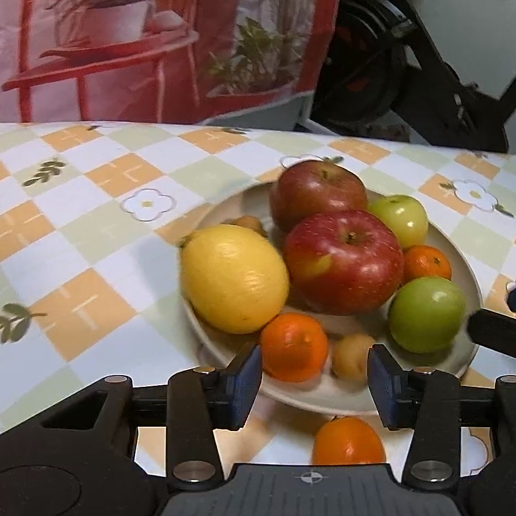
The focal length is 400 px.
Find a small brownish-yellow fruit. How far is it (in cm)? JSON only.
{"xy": [352, 351], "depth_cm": 21.3}
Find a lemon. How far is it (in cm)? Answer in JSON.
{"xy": [232, 271], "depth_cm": 19.7}
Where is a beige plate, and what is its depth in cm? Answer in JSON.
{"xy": [223, 344], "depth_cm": 20.4}
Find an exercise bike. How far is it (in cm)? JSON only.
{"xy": [367, 79], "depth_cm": 123.4}
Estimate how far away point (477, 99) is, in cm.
104.1
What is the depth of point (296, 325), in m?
0.204
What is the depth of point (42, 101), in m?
0.602
